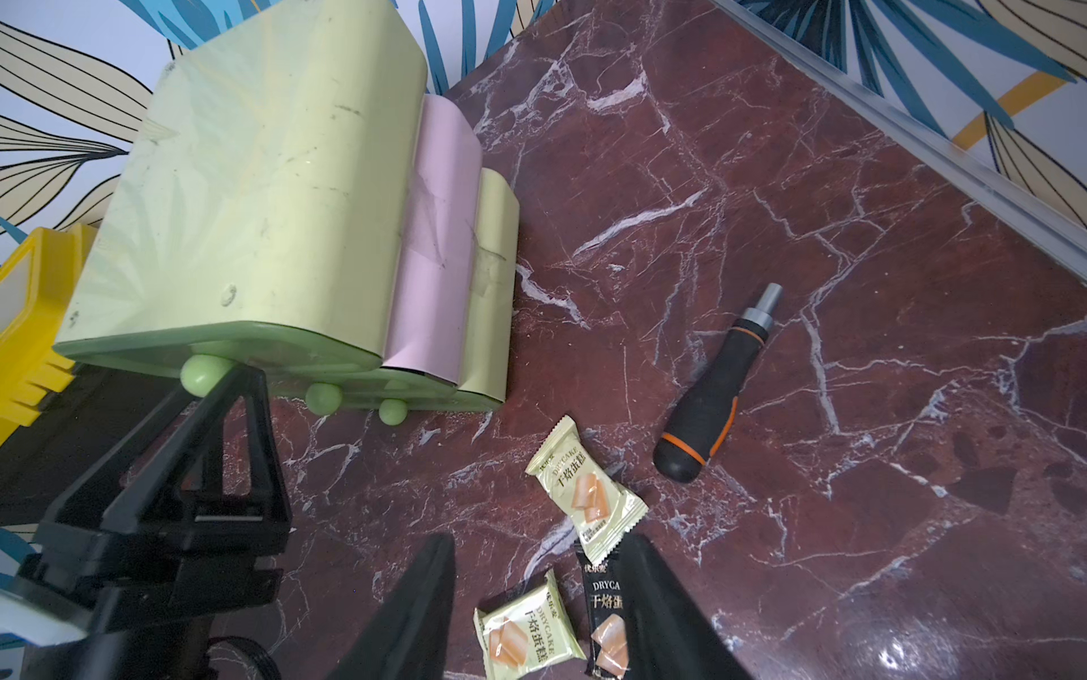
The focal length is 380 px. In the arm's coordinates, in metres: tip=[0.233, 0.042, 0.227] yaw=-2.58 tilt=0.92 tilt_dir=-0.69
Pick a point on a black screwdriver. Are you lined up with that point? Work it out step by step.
Black screwdriver: pixel (705, 406)
Spot straight below the gripper: (648, 523)
Gap right in the image ≈ 0.049 m
Gap up in the image ≈ 0.070 m
Image right, in the arm's axes = (cos(yaw), sin(yaw)) = (cos(-2.58), sin(-2.58)) = (-0.846, -0.533)
Image up, in the arm's axes = (-sin(yaw), cos(yaw)) = (0.533, -0.846)
Move = gap right × image right + gap up × image up = 0.049 × (-0.846, -0.533) + 0.070 × (0.533, -0.846) = (-0.004, -0.085) m
New position = tip + move = (0.233, 0.042) + (-0.004, -0.085) = (0.229, -0.043) m
Distance to move = √((-0.004)² + (-0.085)²) = 0.085 m
Lined up (within 0.02 m)? 0.085 ≥ 0.02, so no
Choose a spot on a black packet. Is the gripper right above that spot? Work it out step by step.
Black packet: pixel (606, 624)
Spot straight below the gripper: (648, 523)
Gap right in the image ≈ -0.032 m
Gap up in the image ≈ -0.058 m
Image right, in the arm's axes = (cos(yaw), sin(yaw)) = (cos(-2.58), sin(-2.58)) = (-0.846, -0.533)
Image up, in the arm's axes = (-sin(yaw), cos(yaw)) = (0.533, -0.846)
Move = gap right × image right + gap up × image up = -0.032 × (-0.846, -0.533) + (-0.058) × (0.533, -0.846) = (-0.004, 0.066) m
New position = tip + move = (0.233, 0.042) + (-0.004, 0.066) = (0.229, 0.108) m
Distance to move = √((-0.004)² + 0.066²) = 0.066 m
Lined up (within 0.02 m)? 0.066 ≥ 0.02, so no
